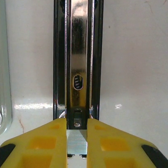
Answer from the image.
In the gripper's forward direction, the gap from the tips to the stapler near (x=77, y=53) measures 0.8 in.
